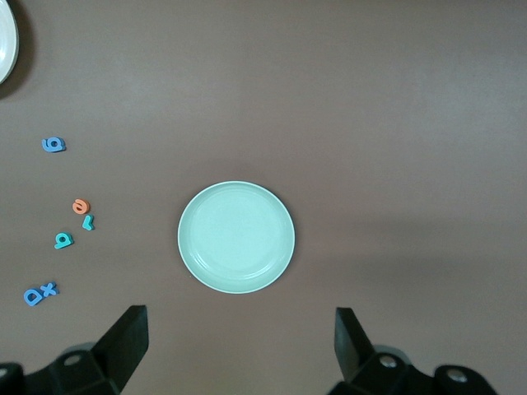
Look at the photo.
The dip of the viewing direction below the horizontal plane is 80°.
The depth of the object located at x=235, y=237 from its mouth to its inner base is 2 centimetres.
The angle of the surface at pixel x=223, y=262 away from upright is 85°.
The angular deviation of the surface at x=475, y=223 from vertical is 90°.
